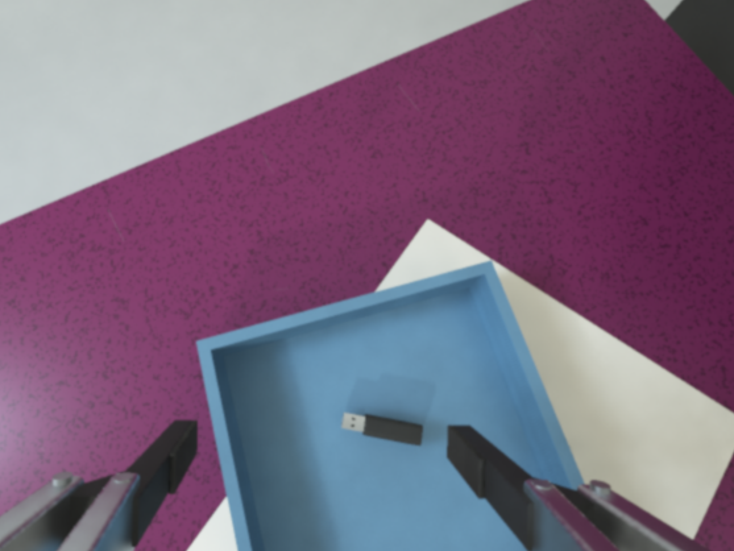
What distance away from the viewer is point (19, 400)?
9.25 inches

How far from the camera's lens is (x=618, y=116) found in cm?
32.8

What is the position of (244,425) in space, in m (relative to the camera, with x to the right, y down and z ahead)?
(-0.070, 0.084, 0.241)

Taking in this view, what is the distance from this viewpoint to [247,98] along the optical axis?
1034mm

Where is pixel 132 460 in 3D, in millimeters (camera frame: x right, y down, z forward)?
(-133, 105, 233)

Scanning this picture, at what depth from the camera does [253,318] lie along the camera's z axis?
263mm

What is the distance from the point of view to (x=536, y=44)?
0.341m

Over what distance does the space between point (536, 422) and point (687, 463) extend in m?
0.093

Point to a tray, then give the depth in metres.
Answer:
[369, 488], 0.239 metres

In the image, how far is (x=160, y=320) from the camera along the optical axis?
25.7cm

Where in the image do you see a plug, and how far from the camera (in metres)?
(384, 427), 0.236 metres

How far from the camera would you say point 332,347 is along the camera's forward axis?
0.258 metres

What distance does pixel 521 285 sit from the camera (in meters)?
0.284
